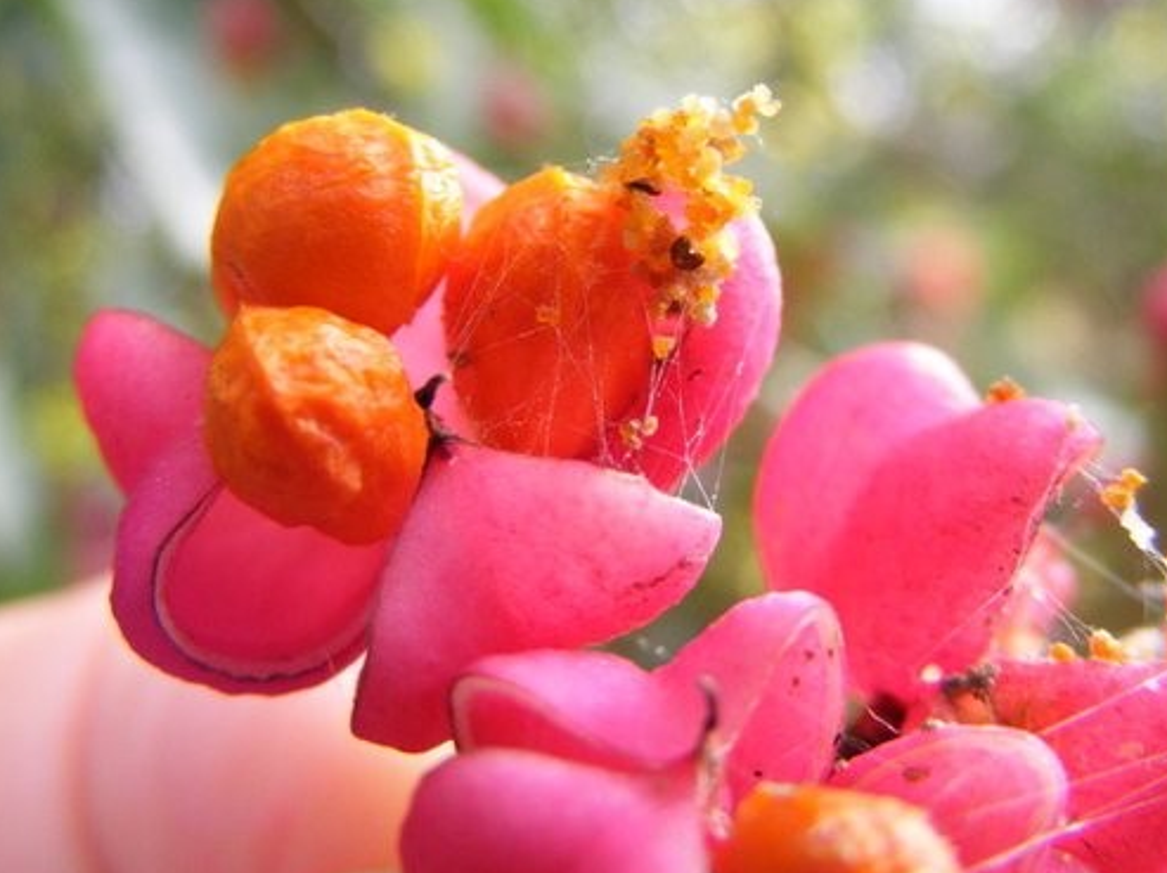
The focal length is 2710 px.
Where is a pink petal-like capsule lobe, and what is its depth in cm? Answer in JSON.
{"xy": [675, 703], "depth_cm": 6.1}
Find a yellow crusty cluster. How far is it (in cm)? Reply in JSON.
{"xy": [687, 197], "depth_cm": 6.3}
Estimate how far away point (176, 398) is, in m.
0.07
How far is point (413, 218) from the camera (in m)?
0.06
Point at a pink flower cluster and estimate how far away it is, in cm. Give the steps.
Pixel: (446, 545)
Opposite edges: (114, 568), (739, 417)
Size in the image = √((739 − 114)² + (568 − 417)²) = 643 px
Real size ≈ 1.5 cm
Depth = focal length × real size ÷ size in the image = 2710 × 1.5 ÷ 643 = 6.3 cm
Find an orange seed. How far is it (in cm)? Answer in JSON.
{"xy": [547, 315], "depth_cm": 6.3}
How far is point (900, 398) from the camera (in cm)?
7.1
